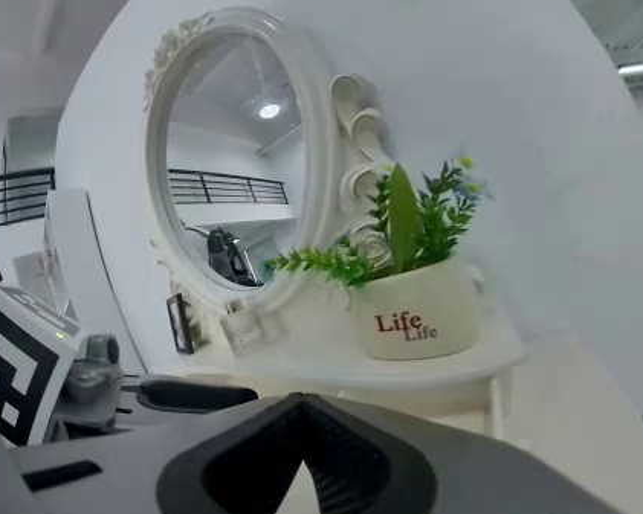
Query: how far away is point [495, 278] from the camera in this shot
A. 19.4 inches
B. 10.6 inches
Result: B
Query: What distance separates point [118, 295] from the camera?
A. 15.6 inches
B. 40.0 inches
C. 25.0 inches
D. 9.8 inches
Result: B
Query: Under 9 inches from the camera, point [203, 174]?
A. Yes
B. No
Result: B
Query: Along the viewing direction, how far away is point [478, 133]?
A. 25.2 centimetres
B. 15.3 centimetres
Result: A
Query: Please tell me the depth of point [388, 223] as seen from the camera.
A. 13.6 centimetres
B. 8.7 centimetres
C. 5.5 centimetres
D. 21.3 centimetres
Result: D
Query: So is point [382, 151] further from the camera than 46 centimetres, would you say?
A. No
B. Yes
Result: A
